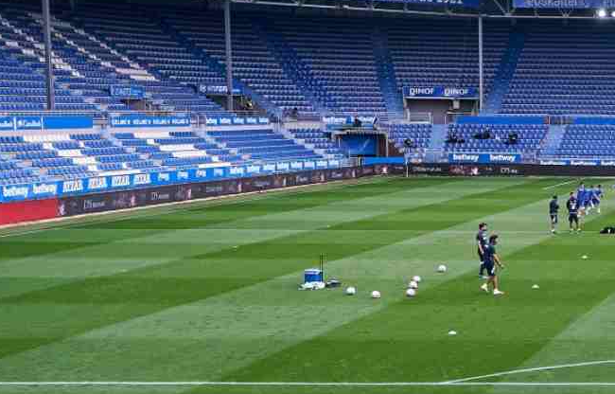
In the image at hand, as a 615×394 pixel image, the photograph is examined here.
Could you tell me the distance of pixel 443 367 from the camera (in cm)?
1869

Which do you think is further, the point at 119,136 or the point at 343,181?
the point at 343,181

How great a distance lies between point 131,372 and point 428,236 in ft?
68.5

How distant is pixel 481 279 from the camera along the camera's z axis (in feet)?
92.6

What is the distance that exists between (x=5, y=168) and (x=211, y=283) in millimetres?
23147

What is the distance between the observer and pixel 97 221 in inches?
1849

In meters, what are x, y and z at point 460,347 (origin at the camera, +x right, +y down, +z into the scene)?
(2.57, 2.52, 20.37)

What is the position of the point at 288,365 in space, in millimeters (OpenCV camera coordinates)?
(-306, 2651, 19286)

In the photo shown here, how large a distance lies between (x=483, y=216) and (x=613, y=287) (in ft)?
63.9

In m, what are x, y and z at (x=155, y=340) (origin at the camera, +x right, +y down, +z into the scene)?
(-2.66, 2.53, 21.74)

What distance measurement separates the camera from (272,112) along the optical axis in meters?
78.5

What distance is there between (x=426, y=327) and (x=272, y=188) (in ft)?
139

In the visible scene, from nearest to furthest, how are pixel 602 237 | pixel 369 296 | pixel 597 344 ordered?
1. pixel 597 344
2. pixel 369 296
3. pixel 602 237

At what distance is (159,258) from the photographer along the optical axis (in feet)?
113

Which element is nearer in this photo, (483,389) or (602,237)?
(483,389)

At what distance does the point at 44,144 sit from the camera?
54.3m

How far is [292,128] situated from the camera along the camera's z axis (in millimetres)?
75980

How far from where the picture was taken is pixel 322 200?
56536mm

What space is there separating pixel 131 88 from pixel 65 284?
39.8m

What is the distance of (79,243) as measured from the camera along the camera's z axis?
38.8 meters

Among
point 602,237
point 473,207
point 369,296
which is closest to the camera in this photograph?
point 369,296

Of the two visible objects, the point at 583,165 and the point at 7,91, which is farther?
the point at 583,165

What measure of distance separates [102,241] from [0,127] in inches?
607
